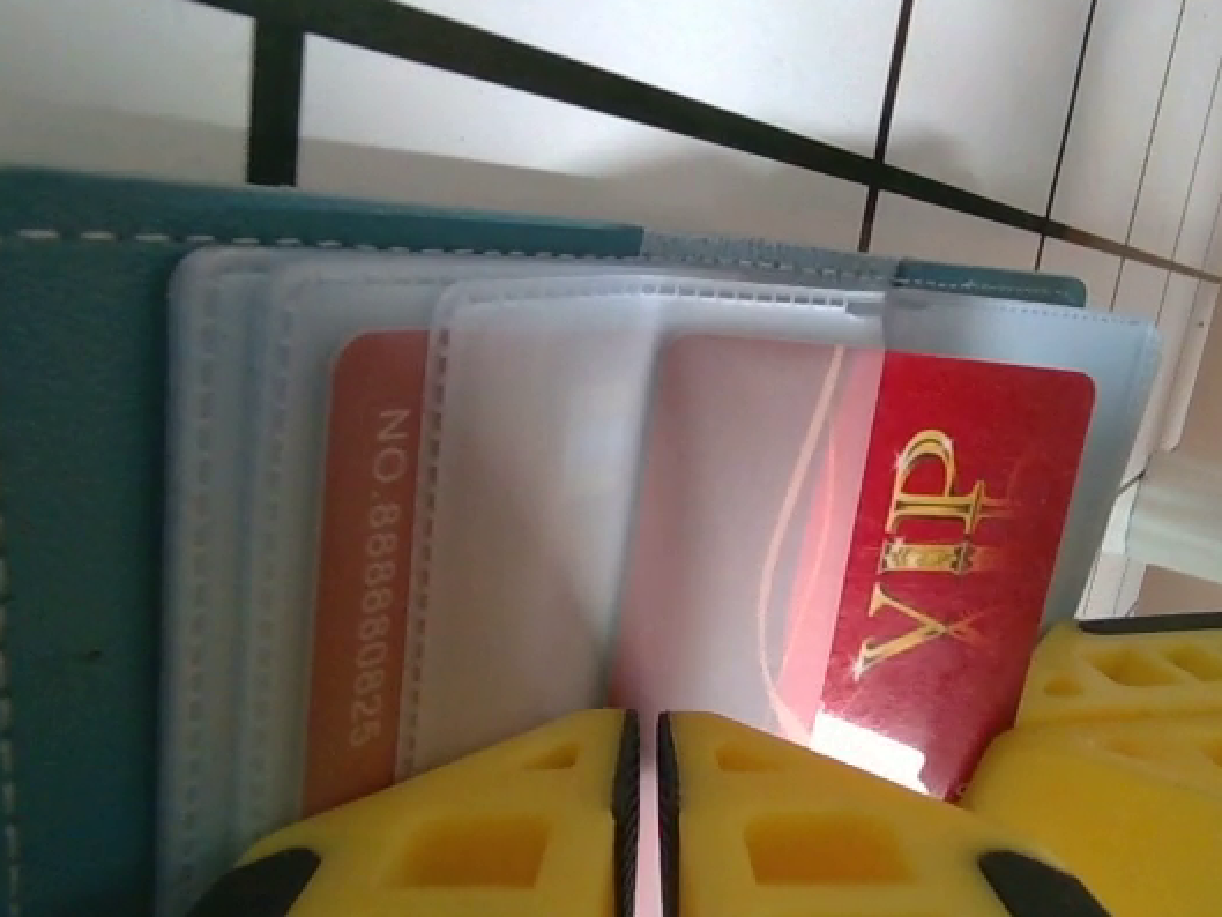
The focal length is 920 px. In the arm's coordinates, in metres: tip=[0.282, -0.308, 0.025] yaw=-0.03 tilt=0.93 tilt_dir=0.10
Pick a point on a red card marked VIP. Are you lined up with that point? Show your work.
Red card marked VIP: at (964, 530)
Spot straight below the gripper: (537, 694)
Gap right in the picture: about 0.034 m
Gap up in the picture: about 0.017 m
Picture right, in the arm's axes = (cos(yaw), sin(yaw)) = (cos(-0.03), sin(-0.03)) = (1.000, -0.030)
Picture up, in the arm's axes = (-sin(yaw), cos(yaw)) = (0.030, 1.000)
Move = gap right * picture right + gap up * picture up = 0.034 * (1.000, -0.030) + 0.017 * (0.030, 1.000) = (0.035, 0.016) m
New position = tip + move = (0.282, -0.308) + (0.035, 0.016) = (0.317, -0.292) m
Length of the move = sqrt(0.035^2 + 0.016^2) = 0.038 m
Lined up (within 0.02 m)? 0.038 >= 0.02, so no
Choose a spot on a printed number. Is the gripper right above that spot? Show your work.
Printed number: at (373, 548)
Spot straight below the gripper: (537, 694)
Gap right in the picture: about -0.027 m
Gap up in the picture: about 0.033 m
Picture right, in the arm's axes = (cos(yaw), sin(yaw)) = (cos(-0.03), sin(-0.03)) = (1.000, -0.030)
Picture up, in the arm's axes = (-sin(yaw), cos(yaw)) = (0.030, 1.000)
Move = gap right * picture right + gap up * picture up = -0.027 * (1.000, -0.030) + 0.033 * (0.030, 1.000) = (-0.026, 0.034) m
New position = tip + move = (0.282, -0.308) + (-0.026, 0.034) = (0.256, -0.274) m
Length of the move = sqrt((-0.026)^2 + 0.034^2) = 0.043 m
Lined up (within 0.02 m)? 0.043 >= 0.02, so no
